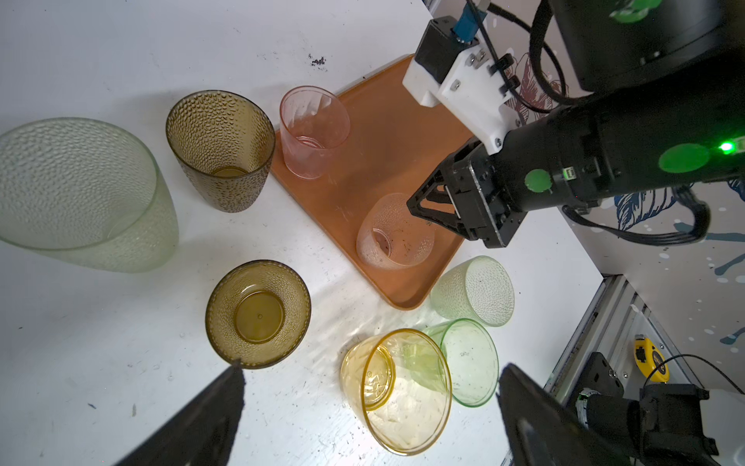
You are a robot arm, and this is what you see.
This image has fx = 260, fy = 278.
In image pixel coordinates, with x growing rightward, does the frosted tumbler located at (314, 128) have a larger x value than the pale green dimpled tumbler located at (472, 293)?
no
If a bug swapped left and right in a detector, which object would it wrongly call the right one, the pale green dimpled tumbler located at (472, 293) or the frosted tumbler located at (314, 128)?
the frosted tumbler
